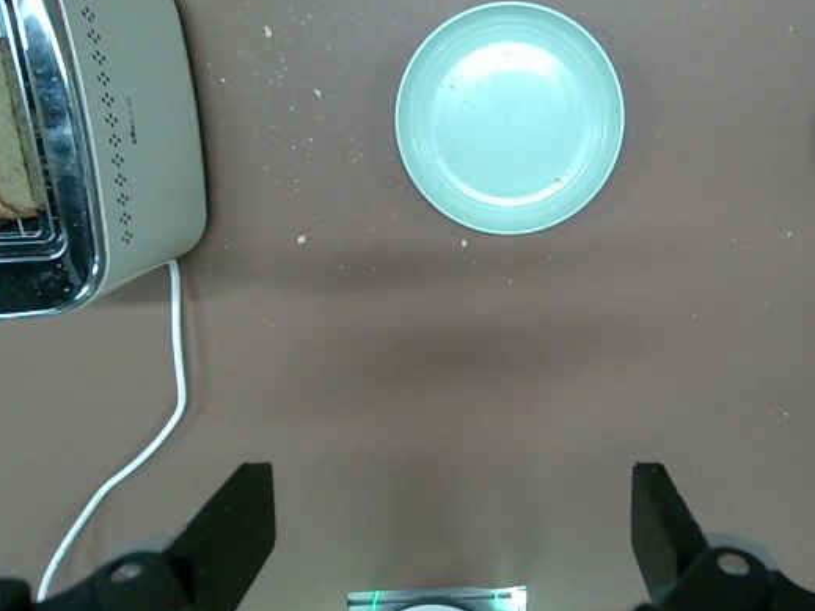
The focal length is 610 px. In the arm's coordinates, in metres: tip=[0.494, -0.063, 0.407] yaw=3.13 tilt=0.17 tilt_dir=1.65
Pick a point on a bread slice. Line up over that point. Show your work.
Bread slice: pixel (11, 198)
Going straight down, the gripper lands at: (475, 200)
Gap right in the picture ≈ -0.274 m
Gap up in the picture ≈ 0.043 m
Picture right, in the arm's axes = (cos(yaw), sin(yaw)) = (cos(3.13), sin(3.13)) = (-1.000, 0.012)
Picture up, in the arm's axes = (-sin(yaw), cos(yaw)) = (-0.012, -1.000)
Move = gap right * picture right + gap up * picture up = -0.274 * (-1.000, 0.012) + 0.043 * (-0.012, -1.000) = (0.273, -0.046) m
New position = tip + move = (0.494, -0.063) + (0.273, -0.046) = (0.767, -0.109) m
Distance to move = sqrt(0.273^2 + (-0.046)^2) = 0.277 m
Lined up before the move (within 0.02 m)? 0.277 >= 0.02, so no
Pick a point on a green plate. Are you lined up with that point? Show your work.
Green plate: pixel (511, 104)
Going straight down, the gripper lands at: (475, 200)
Gap right in the picture ≈ 0.034 m
Gap up in the picture ≈ 0.085 m
Picture right, in the arm's axes = (cos(yaw), sin(yaw)) = (cos(3.13), sin(3.13)) = (-1.000, 0.012)
Picture up, in the arm's axes = (-sin(yaw), cos(yaw)) = (-0.012, -1.000)
Move = gap right * picture right + gap up * picture up = 0.034 * (-1.000, 0.012) + 0.085 * (-0.012, -1.000) = (-0.035, -0.085) m
New position = tip + move = (0.494, -0.063) + (-0.035, -0.085) = (0.459, -0.148) m
Distance to move = sqrt((-0.035)^2 + (-0.085)^2) = 0.092 m
Lined up (within 0.02 m)? 0.092 >= 0.02, so no
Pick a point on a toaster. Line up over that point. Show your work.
Toaster: pixel (85, 25)
Going straight down, the gripper lands at: (475, 200)
Gap right in the picture ≈ -0.240 m
Gap up in the picture ≈ 0.143 m
Picture right, in the arm's axes = (cos(yaw), sin(yaw)) = (cos(3.13), sin(3.13)) = (-1.000, 0.012)
Picture up, in the arm's axes = (-sin(yaw), cos(yaw)) = (-0.012, -1.000)
Move = gap right * picture right + gap up * picture up = -0.240 * (-1.000, 0.012) + 0.143 * (-0.012, -1.000) = (0.238, -0.146) m
New position = tip + move = (0.494, -0.063) + (0.238, -0.146) = (0.732, -0.209) m
Distance to move = sqrt(0.238^2 + (-0.146)^2) = 0.279 m
Lined up before the move (within 0.02 m)? 0.279 >= 0.02, so no
